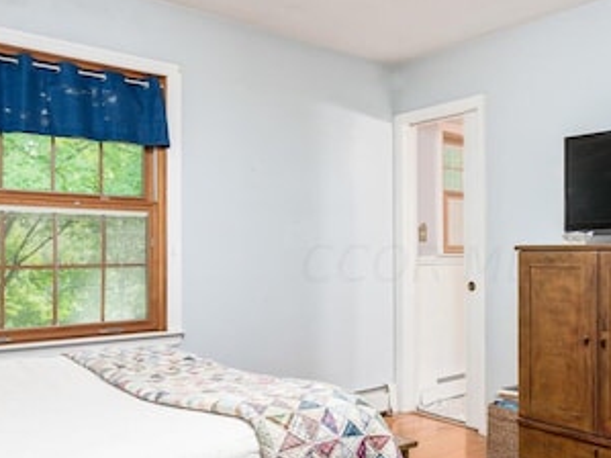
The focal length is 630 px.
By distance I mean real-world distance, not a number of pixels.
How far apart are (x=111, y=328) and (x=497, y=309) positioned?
220cm

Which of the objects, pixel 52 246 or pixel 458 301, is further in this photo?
pixel 458 301

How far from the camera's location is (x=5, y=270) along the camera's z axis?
3415mm

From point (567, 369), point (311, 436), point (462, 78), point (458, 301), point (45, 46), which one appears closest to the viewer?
point (311, 436)

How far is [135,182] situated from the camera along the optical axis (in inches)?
148

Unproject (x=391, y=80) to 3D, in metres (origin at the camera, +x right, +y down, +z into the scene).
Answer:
(0.65, -1.09, 4.71)

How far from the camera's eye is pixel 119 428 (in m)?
1.73

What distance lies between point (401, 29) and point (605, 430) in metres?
2.62

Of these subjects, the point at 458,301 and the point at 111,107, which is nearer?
the point at 111,107

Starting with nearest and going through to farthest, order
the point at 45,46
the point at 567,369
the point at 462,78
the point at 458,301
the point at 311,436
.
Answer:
the point at 311,436, the point at 567,369, the point at 45,46, the point at 462,78, the point at 458,301

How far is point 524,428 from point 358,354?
1.66 m

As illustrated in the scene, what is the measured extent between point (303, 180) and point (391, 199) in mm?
742

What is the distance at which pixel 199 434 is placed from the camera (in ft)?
5.39

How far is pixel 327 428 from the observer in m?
1.69

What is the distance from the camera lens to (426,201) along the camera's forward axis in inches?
196

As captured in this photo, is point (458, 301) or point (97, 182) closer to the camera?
point (97, 182)

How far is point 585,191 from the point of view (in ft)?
9.89

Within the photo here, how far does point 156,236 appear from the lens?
375cm

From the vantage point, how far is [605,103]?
10.5 ft

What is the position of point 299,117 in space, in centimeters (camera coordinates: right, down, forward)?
(-1, -72, 427)

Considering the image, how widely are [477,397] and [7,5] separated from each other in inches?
130

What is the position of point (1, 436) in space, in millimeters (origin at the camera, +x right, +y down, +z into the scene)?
(-735, 519, 1732)

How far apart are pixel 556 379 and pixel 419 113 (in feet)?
7.54
